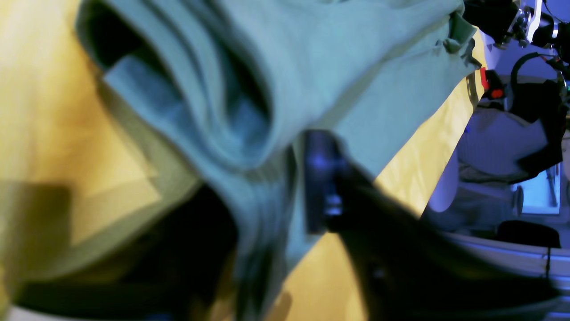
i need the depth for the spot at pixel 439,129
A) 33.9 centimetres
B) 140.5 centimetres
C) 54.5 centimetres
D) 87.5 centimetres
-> A) 33.9 centimetres
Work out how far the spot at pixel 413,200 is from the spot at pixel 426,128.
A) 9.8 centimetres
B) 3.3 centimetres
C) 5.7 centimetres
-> A) 9.8 centimetres
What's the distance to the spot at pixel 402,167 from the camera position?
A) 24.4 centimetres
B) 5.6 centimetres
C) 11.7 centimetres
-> A) 24.4 centimetres
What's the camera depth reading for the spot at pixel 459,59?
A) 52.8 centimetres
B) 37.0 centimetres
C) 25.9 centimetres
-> B) 37.0 centimetres
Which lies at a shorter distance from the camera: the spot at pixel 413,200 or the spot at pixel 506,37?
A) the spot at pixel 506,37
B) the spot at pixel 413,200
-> B) the spot at pixel 413,200
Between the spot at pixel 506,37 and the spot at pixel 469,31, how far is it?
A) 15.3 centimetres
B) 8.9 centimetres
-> A) 15.3 centimetres
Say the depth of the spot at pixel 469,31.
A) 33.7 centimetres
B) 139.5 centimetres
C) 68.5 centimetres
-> A) 33.7 centimetres
